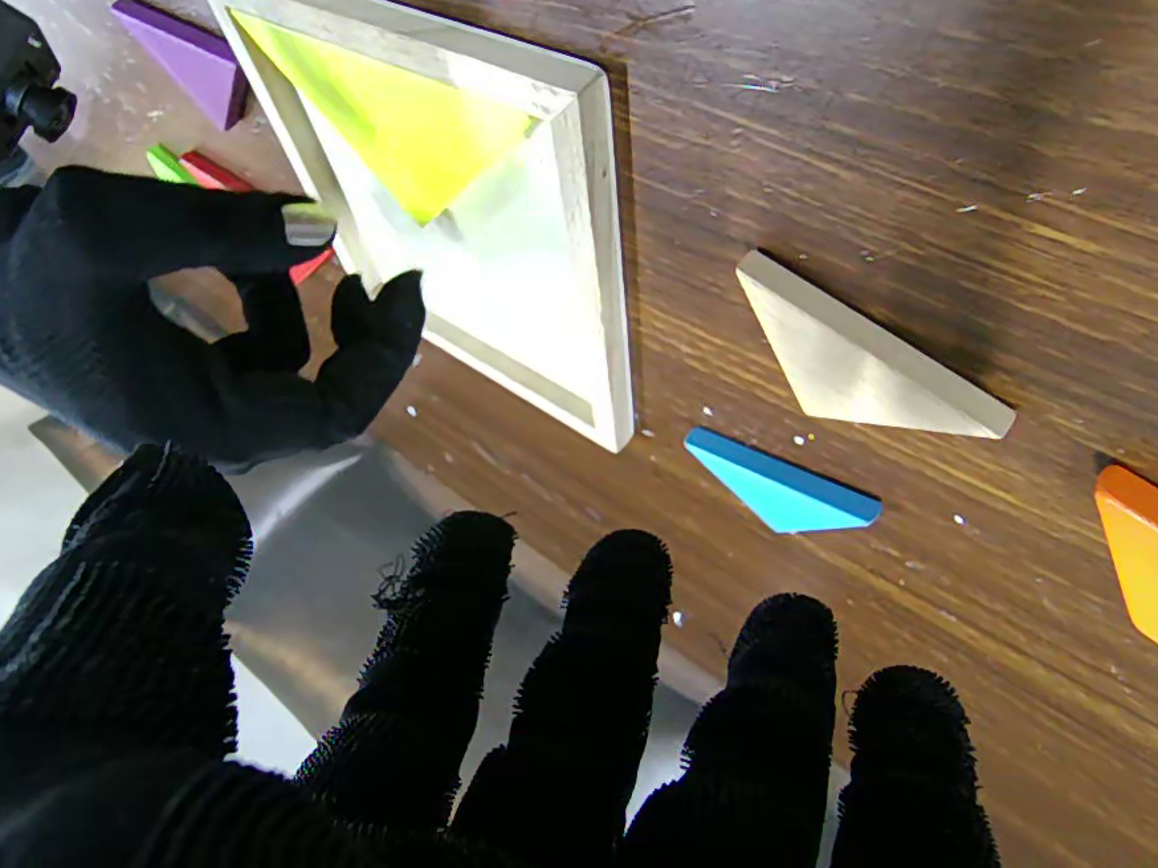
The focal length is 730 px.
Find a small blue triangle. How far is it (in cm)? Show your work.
Pixel: (779, 487)
Endpoints: (699, 463), (859, 528)
Span in the image = sqrt((859 - 699)^2 + (528 - 463)^2) = 173 px
Physical span ≈ 5.8 cm
Distance from the camera = focal length * physical span / span in the image = 730 * 5.8 / 173 = 24.5 cm
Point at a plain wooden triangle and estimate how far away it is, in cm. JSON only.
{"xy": [863, 370], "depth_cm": 17.5}
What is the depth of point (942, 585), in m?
0.23
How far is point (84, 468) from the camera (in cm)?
74.0
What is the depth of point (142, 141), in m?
0.47
